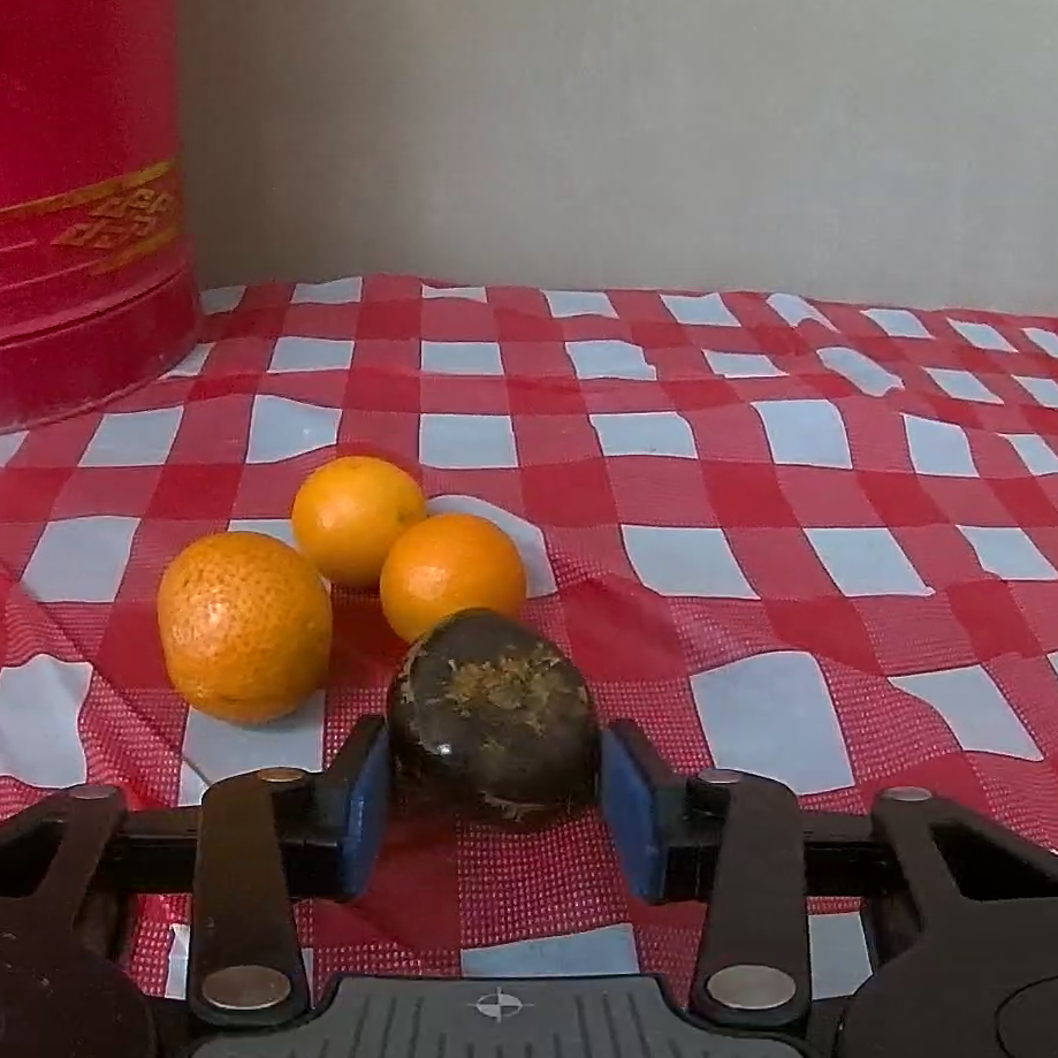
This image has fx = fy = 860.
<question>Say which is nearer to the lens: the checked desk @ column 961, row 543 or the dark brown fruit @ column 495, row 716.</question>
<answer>The nearer one is the dark brown fruit.</answer>
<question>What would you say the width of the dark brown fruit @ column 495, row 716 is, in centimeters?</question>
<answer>Maybe 3.5 cm.</answer>
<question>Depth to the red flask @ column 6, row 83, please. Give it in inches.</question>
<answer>It's about 7.9 in away.</answer>
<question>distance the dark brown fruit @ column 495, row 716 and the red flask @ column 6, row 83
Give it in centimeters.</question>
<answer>Best guess: 23.0 cm.</answer>
